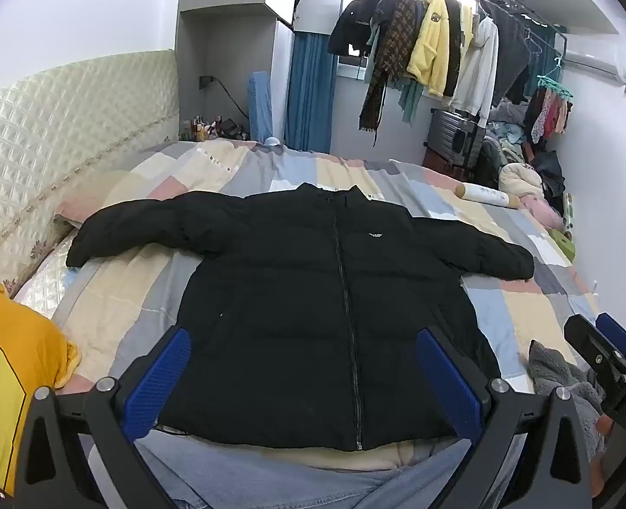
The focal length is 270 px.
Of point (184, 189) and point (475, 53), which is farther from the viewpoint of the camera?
point (475, 53)

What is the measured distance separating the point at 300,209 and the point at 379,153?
6.849 feet

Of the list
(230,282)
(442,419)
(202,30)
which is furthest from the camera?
(202,30)

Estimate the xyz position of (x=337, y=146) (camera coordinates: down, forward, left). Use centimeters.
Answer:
(-102.7, 240.0, -24.3)

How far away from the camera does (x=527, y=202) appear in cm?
149.9

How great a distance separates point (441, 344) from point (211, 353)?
13.41 inches

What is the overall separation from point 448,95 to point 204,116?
147.0 centimetres

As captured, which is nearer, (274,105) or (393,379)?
(393,379)

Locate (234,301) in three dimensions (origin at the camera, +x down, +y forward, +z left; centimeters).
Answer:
(8.0, 43.2, 13.1)

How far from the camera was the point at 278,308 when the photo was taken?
42.9 centimetres

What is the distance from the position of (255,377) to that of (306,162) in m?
0.875

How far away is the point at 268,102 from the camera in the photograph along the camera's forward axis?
1.326 meters

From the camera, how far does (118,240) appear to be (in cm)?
45.9

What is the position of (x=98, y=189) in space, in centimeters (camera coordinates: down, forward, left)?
(-18.9, 57.7, 62.2)

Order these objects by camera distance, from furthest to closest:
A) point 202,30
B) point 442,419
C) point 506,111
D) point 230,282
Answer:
point 506,111 → point 202,30 → point 230,282 → point 442,419

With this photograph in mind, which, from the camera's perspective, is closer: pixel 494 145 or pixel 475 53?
pixel 475 53

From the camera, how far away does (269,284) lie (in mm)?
473

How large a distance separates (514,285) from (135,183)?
1135 millimetres

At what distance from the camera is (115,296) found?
1.373 feet

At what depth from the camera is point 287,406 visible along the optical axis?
0.295 metres

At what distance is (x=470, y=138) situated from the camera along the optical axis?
1.701 m

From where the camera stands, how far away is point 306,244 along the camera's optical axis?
0.580 metres

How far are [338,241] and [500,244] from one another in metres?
0.460
